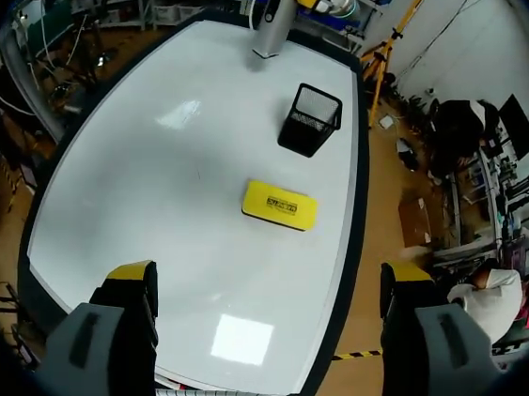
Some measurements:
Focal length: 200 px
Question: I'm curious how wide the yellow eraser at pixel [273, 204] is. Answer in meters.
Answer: Probably around 0.049 meters.

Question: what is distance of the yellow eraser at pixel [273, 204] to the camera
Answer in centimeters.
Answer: 28.4 centimeters, roughly.

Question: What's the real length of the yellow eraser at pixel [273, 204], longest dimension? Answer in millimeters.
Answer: It measures roughly 109 millimeters.

